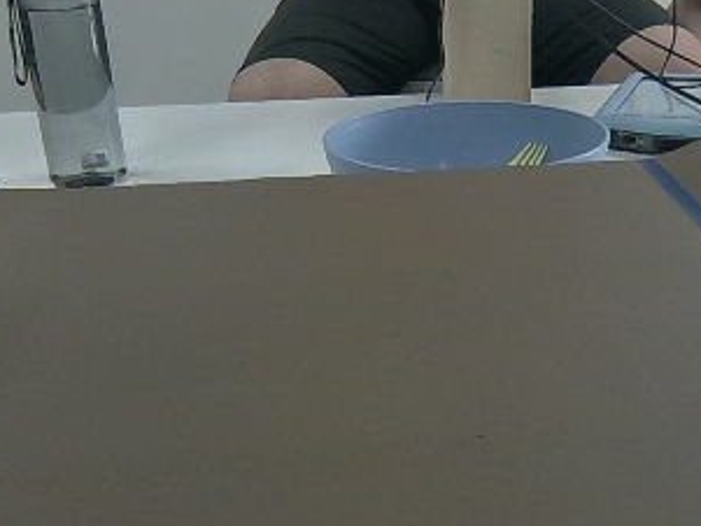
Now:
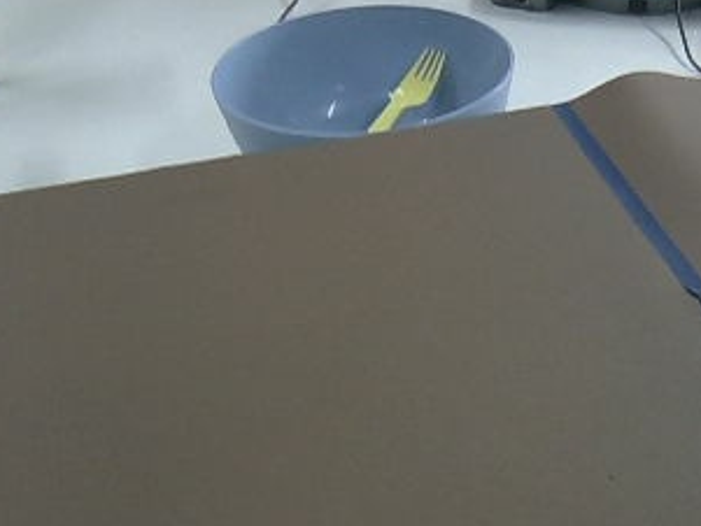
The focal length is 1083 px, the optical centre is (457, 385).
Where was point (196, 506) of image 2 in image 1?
[226, 380]
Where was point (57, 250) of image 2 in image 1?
[150, 218]
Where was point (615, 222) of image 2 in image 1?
[686, 230]
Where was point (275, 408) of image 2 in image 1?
[322, 325]
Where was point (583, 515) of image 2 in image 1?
[613, 414]
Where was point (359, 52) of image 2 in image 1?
[466, 139]
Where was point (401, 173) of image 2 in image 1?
[483, 190]
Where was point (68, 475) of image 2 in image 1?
[111, 353]
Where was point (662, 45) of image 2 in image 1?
out of view
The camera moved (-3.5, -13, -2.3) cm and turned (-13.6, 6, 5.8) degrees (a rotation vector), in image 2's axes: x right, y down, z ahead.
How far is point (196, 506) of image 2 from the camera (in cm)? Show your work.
Same point in image 1: (226, 380)
Lens distortion: small
Corrected for the turn = (226, 380) rotated by (13.6, -6, -5.8) degrees = (83, 145)
Shift in y = 145 − 506 = -361 px
Pixels from centre = 145 − 385 = -240 px
Depth = (focal length × move down − pixels from centre × move ahead) ÷ shift = (1083 × (-13) − (-240) × (-2.3)) ÷ (-361) = (-14079 − 552) ÷ (-361) = -14631 ÷ (-361) = 40.5 cm
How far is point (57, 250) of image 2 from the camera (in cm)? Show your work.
Same point in image 1: (150, 218)
Lens distortion: small
Corrected for the turn = (150, 218) rotated by (13.6, -6, -5.8) degrees = (-34, -30)
Shift in y = -30 − 250 = -280 px
Pixels from centre = -30 − 385 = -415 px
Depth = (focal length × move down − pixels from centre × move ahead) ÷ shift = (1083 × (-13) − (-415) × (-2.3)) ÷ (-280) = (-14079 − 954.5) ÷ (-280) = -15033.5 ÷ (-280) = 53.7 cm
